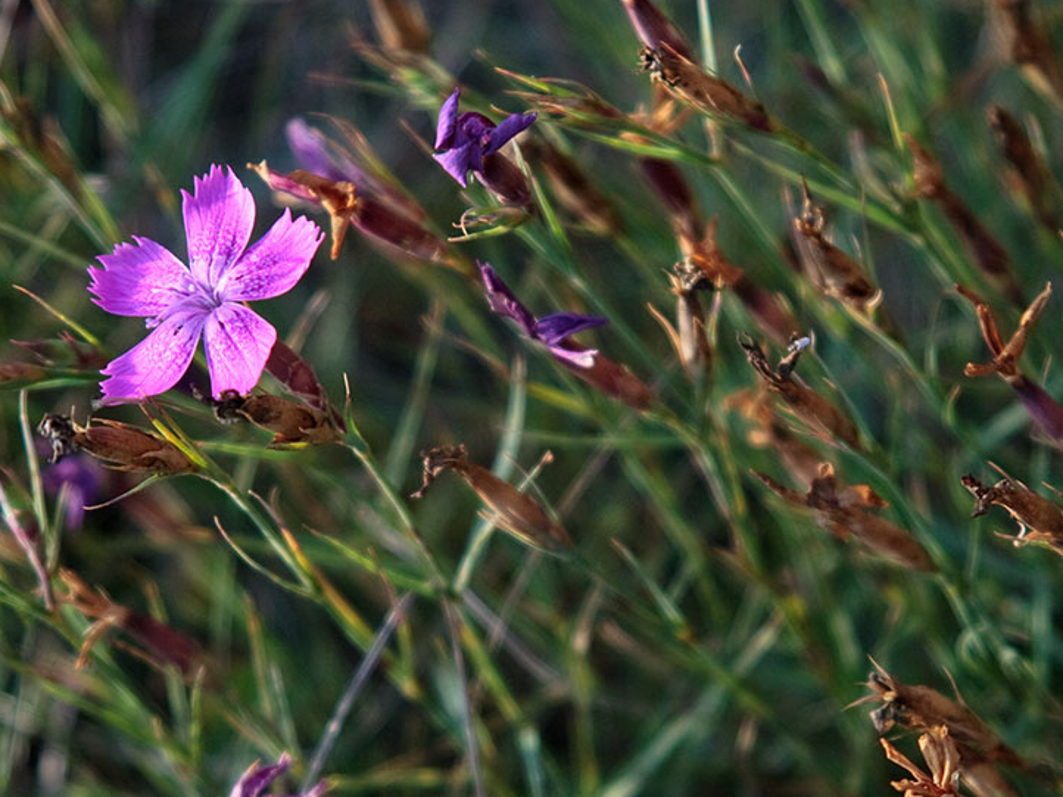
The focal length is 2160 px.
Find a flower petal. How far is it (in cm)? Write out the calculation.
Location: (215, 223)
Opposite edges: (208, 288), (223, 167)
Apparent span = sqrt((223 - 208)**2 + (288 - 167)**2) = 122 px
Physical span ~ 1.3 cm
Distance = focal length * physical span / apparent span = 2160 * 1.3 / 122 = 23.0 cm
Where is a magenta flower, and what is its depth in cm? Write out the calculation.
Location: (202, 292)
Opposite edges: (105, 402), (287, 211)
Apparent span = sqrt((287 - 105)**2 + (402 - 211)**2) = 264 px
Physical span ~ 2.7 cm
Distance = focal length * physical span / apparent span = 2160 * 2.7 / 264 = 22.1 cm
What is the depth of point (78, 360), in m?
0.231
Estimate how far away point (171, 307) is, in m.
0.225
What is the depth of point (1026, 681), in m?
0.274
